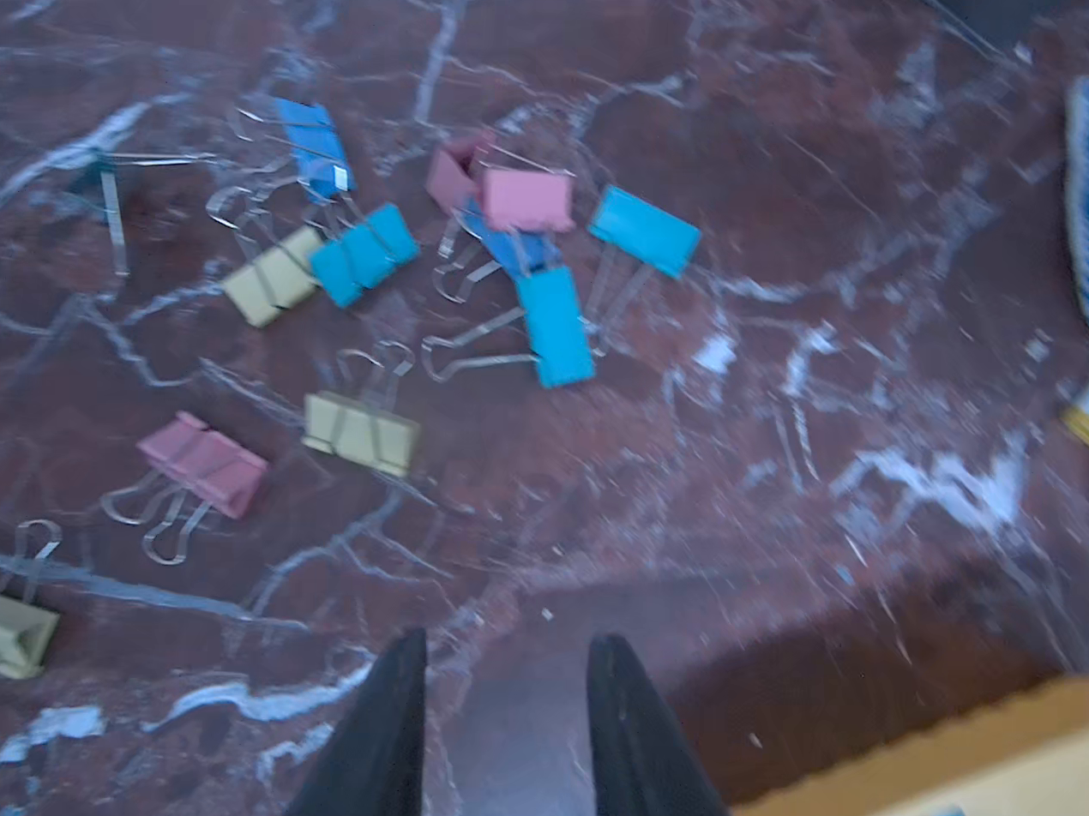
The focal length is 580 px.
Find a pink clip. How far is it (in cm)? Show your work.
Location: (191, 454)
Endpoints: (156, 431), (254, 493)
Apparent span = sqrt((254 - 156)^2 + (493 - 431)^2) = 116 px
True span ≈ 5.4 cm
Distance = focal length * true span / apparent span = 580 * 5.4 / 116 = 27.0 cm
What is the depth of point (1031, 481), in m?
0.269
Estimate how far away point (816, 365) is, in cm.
28.7
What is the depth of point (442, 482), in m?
0.278
